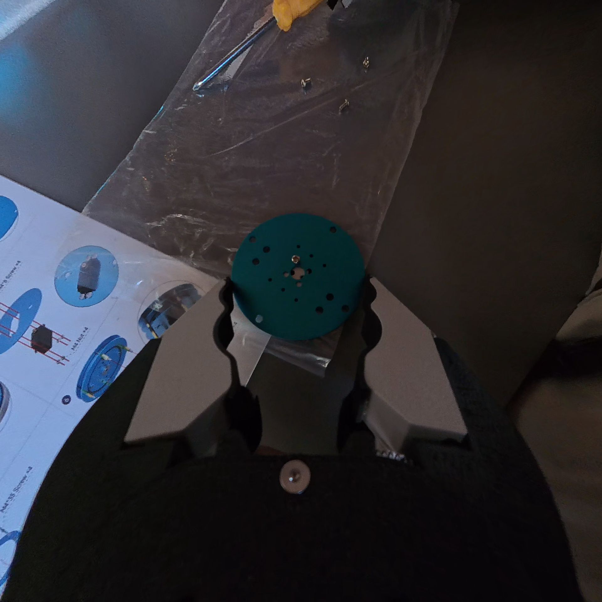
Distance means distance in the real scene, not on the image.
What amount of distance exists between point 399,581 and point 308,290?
4.74 inches

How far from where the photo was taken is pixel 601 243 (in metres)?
0.159

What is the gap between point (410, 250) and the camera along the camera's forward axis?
0.160m

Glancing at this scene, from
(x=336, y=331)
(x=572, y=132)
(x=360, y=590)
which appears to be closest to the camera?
(x=360, y=590)

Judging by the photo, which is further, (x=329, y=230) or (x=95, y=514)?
(x=329, y=230)

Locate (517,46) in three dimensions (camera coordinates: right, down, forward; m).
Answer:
(0.160, -0.188, 0.187)

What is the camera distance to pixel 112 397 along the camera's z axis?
69 mm

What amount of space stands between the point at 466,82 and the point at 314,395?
0.794 ft

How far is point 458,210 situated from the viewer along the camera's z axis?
0.164 m

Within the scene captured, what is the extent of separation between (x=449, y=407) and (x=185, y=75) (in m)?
0.260

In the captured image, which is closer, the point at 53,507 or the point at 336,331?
the point at 53,507

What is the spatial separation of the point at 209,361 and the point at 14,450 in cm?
15.5

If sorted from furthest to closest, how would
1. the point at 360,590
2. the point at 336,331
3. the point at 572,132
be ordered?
1. the point at 572,132
2. the point at 336,331
3. the point at 360,590

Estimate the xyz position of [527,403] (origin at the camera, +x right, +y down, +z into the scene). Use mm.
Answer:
(126, 57, 141)

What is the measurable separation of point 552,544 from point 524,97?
0.843 ft

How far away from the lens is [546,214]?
0.533 feet

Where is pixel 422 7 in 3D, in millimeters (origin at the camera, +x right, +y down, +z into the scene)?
(93, -226, 195)

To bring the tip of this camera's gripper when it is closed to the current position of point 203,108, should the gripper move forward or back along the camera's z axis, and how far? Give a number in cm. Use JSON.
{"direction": "forward", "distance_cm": 2.8}

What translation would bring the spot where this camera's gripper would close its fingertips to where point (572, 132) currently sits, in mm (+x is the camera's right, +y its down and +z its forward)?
(186, -101, 20)

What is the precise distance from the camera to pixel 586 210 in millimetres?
162

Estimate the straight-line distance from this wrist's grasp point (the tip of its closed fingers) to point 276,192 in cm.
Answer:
6.2

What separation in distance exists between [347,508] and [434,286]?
0.140 meters

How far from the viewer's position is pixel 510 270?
156 mm

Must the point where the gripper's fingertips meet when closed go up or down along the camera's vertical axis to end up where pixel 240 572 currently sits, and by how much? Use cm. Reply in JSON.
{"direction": "down", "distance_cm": 5.6}

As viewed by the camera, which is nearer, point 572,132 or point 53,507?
point 53,507

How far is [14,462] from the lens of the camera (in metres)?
0.138

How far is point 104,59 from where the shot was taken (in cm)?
19.0
